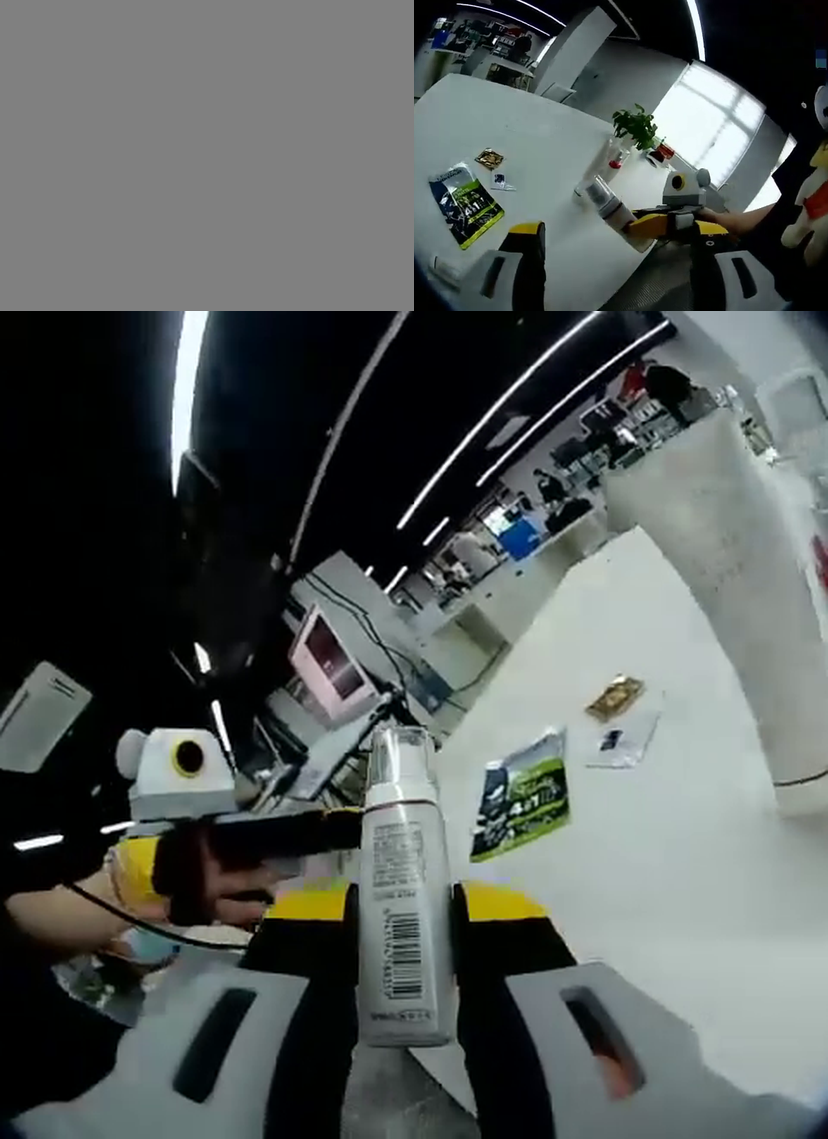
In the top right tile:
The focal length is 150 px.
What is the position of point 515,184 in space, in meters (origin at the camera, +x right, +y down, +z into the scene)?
(-0.232, 0.062, 0.257)

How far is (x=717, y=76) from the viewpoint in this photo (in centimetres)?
202.2

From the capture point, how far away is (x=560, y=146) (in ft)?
1.752

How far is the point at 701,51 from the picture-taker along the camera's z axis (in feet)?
5.459

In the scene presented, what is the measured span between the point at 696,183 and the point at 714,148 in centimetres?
235.6

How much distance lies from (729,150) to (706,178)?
7.849 feet

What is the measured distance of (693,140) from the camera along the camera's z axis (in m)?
2.272

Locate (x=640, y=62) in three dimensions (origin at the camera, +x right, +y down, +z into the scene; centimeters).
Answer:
(42.9, -204.0, 272.0)

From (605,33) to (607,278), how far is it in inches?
137.60

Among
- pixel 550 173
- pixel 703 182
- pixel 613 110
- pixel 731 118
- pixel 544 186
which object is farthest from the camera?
pixel 613 110

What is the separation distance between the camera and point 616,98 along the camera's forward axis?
2.932m

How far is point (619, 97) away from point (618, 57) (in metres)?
1.151

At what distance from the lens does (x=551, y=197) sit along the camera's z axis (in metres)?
0.304

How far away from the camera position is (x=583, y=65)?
257.3 cm

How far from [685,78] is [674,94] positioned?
0.424m

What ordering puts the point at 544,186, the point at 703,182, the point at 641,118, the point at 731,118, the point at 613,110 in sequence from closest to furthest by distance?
the point at 703,182 → the point at 544,186 → the point at 641,118 → the point at 731,118 → the point at 613,110

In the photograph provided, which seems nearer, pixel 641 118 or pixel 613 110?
pixel 641 118

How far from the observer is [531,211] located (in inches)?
9.21

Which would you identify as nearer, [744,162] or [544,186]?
[544,186]

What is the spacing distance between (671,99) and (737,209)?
2305mm

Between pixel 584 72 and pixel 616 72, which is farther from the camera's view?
pixel 584 72

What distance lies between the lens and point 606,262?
23.5 cm

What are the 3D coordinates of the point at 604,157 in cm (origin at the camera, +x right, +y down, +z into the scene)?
(-3.3, 0.3, 29.3)
